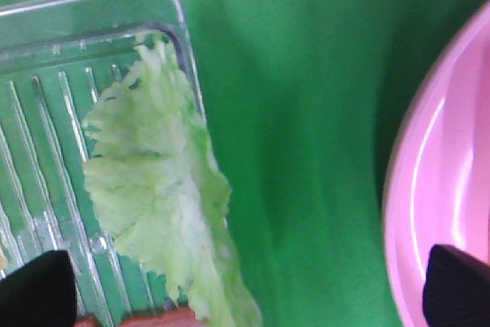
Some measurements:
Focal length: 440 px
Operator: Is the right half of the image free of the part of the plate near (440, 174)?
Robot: No.
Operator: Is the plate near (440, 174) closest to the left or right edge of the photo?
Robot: Right.
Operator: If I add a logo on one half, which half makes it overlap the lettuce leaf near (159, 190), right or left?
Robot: Left.
